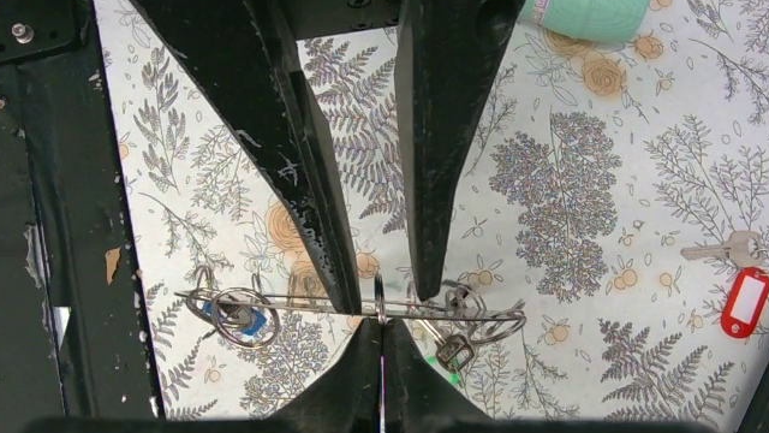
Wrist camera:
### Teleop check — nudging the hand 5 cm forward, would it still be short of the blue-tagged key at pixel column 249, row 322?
yes

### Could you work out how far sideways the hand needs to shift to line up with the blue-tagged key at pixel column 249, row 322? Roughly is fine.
left by 9 cm

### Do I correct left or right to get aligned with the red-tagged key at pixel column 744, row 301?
right

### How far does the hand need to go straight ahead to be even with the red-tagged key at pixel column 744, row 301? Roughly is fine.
12 cm

